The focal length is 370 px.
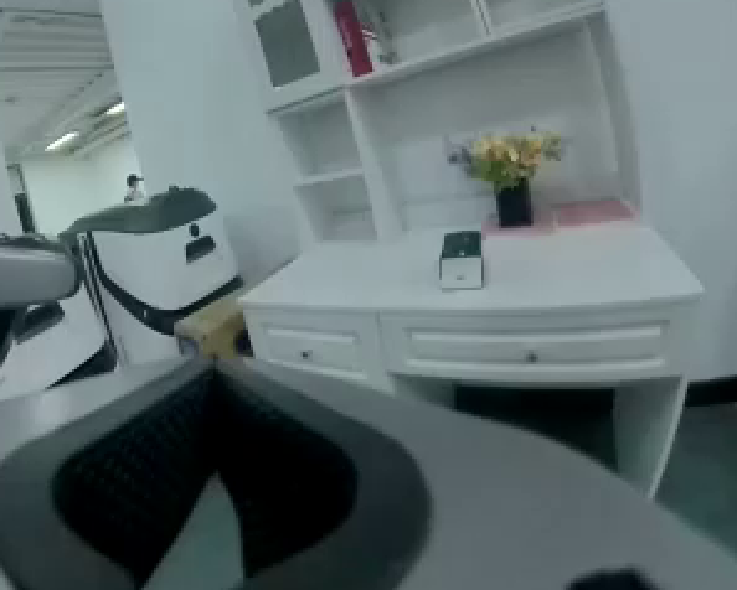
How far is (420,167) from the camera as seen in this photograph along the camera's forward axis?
127.9 centimetres

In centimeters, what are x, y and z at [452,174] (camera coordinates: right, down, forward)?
(29.3, -38.1, 125.4)

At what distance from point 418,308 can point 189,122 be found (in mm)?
1392

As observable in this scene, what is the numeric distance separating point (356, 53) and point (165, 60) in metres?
1.07

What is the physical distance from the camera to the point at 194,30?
1.24 m

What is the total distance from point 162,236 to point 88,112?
3.35m

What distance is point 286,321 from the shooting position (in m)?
0.96

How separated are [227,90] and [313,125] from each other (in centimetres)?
44.7

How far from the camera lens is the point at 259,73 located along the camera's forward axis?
1.02 metres

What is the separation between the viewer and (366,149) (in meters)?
1.08

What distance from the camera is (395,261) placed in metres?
1.08

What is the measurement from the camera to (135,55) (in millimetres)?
1407

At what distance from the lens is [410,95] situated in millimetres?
1171

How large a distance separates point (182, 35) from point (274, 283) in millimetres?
1260

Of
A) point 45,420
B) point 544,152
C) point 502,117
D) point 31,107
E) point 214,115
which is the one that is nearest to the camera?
point 45,420

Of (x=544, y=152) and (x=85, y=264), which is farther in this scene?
(x=85, y=264)

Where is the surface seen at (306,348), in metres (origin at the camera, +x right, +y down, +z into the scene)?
(-0.151, 0.137, 0.976)

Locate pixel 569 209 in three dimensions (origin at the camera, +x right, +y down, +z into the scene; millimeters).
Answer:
(599, -217, 1116)

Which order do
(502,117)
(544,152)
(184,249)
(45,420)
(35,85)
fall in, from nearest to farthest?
(45,420) < (544,152) < (502,117) < (184,249) < (35,85)

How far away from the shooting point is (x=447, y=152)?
1.14m

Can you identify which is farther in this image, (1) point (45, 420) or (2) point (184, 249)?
(2) point (184, 249)

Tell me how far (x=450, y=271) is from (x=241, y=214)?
3.601 ft

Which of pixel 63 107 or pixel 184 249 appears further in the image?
pixel 63 107
